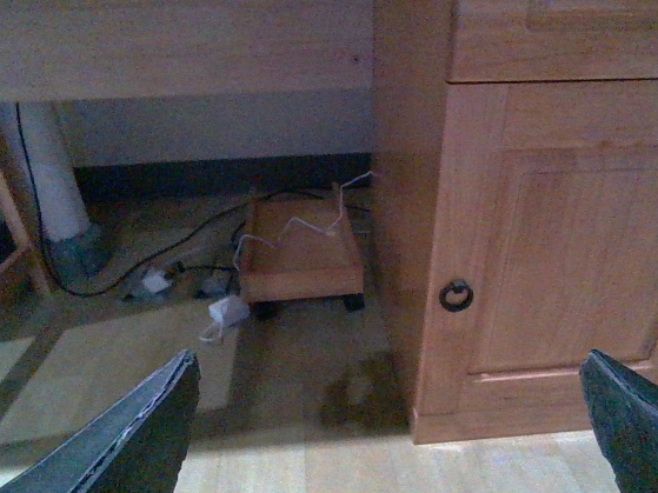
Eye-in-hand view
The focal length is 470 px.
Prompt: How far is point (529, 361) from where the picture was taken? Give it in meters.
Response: About 0.601 meters.

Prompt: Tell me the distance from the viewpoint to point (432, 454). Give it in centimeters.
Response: About 67.2 centimeters.

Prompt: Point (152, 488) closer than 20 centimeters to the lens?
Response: Yes.

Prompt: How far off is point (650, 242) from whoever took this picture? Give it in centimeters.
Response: About 51.7 centimeters.

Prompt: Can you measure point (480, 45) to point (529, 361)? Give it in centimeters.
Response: About 40.3 centimeters.

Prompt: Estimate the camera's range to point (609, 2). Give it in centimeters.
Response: About 39.2 centimeters.

